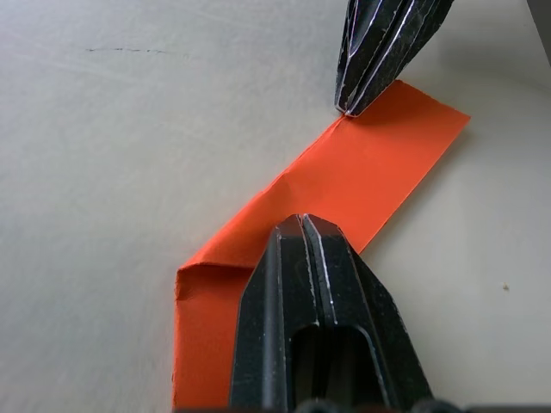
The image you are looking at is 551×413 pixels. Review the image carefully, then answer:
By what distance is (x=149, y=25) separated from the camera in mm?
146

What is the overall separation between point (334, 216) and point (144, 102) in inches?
3.20

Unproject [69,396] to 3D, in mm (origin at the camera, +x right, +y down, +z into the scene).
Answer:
(-50, 46, 81)

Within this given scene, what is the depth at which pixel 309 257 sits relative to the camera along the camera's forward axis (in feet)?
0.232

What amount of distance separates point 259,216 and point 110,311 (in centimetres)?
4.8

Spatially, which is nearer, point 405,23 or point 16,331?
point 16,331

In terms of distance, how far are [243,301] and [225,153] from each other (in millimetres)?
64

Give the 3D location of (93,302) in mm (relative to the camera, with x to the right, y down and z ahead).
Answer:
(-49, 26, 91)

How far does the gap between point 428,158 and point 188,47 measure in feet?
0.346

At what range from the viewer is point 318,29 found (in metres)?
0.154

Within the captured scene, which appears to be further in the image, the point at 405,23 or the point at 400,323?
the point at 405,23

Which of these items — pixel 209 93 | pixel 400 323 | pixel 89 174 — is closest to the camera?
pixel 400 323

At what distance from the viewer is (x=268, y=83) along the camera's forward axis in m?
0.136

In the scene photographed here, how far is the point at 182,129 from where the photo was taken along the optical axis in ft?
0.396

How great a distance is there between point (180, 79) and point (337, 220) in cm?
8.3

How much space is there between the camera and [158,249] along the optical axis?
98 mm

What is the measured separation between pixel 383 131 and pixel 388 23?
3.6cm

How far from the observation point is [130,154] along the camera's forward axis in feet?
0.373

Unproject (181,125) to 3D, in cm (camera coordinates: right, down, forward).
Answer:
(-3.4, -2.9, 12.2)

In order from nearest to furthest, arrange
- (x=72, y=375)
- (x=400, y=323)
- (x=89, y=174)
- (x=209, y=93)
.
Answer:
(x=400, y=323) < (x=72, y=375) < (x=89, y=174) < (x=209, y=93)

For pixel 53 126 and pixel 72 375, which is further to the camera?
pixel 53 126

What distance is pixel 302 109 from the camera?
0.131m

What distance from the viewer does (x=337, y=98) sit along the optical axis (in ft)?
0.422
